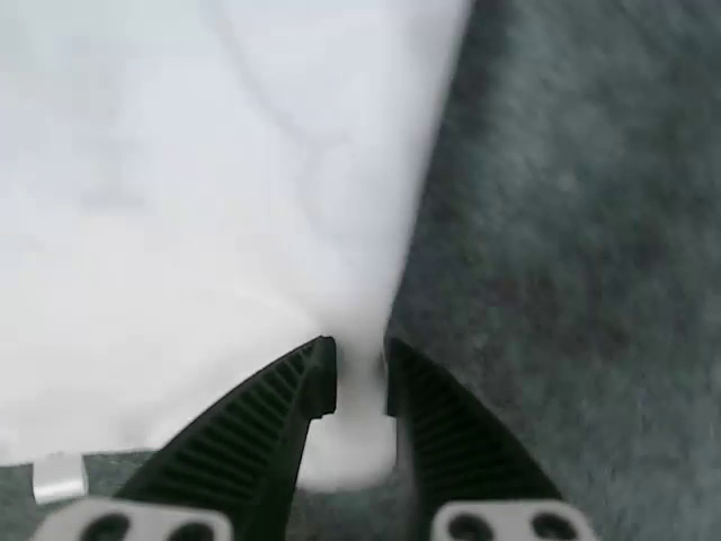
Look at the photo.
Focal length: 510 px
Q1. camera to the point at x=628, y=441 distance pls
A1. 0.207 meters

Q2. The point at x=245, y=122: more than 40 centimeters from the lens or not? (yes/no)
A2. No

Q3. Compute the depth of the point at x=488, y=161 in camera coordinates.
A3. 0.162 meters

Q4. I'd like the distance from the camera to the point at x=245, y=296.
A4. 0.168 meters

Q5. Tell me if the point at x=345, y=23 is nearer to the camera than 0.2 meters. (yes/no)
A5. Yes

